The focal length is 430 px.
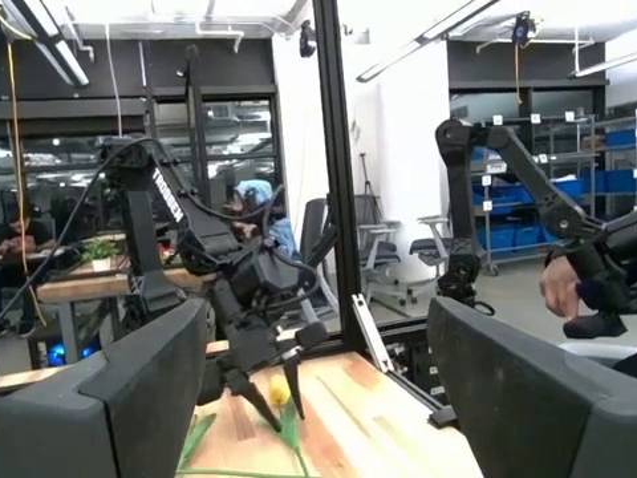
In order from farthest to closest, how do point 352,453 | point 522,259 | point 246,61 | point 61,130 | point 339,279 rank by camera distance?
point 522,259
point 246,61
point 61,130
point 339,279
point 352,453

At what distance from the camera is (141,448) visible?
0.064 meters

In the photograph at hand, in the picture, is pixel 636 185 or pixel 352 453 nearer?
pixel 352 453

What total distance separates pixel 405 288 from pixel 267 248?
384.6 centimetres

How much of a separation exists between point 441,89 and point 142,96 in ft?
10.525

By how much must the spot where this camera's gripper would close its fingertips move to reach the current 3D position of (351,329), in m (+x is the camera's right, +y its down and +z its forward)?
(0.058, 0.150, 0.699)

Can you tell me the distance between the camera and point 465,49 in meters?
5.197

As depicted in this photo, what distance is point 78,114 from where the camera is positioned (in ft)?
13.279

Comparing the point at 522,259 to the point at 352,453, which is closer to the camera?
the point at 352,453

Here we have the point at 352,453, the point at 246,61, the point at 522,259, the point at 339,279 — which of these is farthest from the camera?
the point at 522,259

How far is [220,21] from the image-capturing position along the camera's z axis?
424.8cm

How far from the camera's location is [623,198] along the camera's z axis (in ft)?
17.113

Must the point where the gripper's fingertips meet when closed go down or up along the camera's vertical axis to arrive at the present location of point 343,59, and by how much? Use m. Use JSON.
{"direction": "up", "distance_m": 0.342}

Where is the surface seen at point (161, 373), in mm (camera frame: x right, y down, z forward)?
(-27, 23, 72)

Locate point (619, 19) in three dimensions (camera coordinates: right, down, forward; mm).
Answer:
(3283, -2408, 4989)

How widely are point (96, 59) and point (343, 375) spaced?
14.782 feet

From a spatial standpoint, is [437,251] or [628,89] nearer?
[437,251]

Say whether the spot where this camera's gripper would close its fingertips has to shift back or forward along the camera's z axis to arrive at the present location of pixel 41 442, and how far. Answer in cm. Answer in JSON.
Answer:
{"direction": "back", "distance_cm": 6.9}

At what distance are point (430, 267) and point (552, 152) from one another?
2.375 metres

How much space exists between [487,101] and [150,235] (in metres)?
5.394

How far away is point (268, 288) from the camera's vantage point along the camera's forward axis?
51.8 centimetres

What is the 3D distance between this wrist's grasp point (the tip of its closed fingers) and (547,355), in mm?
51

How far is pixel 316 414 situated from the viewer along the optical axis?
1.933ft

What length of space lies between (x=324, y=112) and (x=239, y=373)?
1.581 feet

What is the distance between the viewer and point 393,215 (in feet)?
15.614

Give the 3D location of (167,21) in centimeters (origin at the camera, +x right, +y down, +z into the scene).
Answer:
(-146.6, -210.9, 406.3)

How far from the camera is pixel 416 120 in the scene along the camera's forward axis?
4755 millimetres
